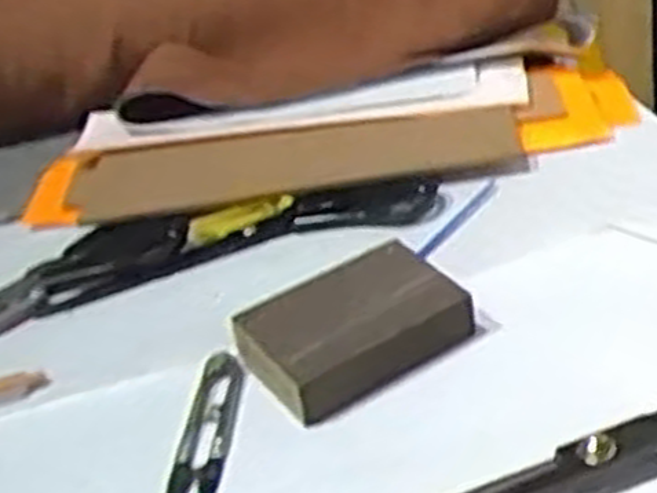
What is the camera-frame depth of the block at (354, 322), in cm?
52.4
